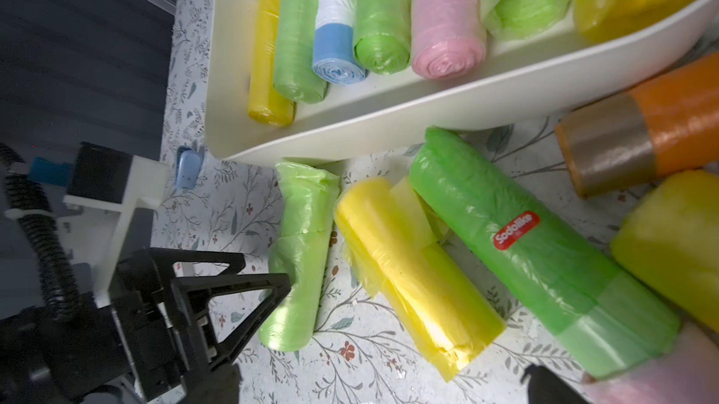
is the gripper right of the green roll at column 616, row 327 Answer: no
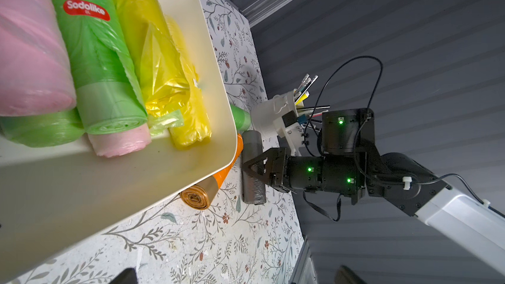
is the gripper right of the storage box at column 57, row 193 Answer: yes
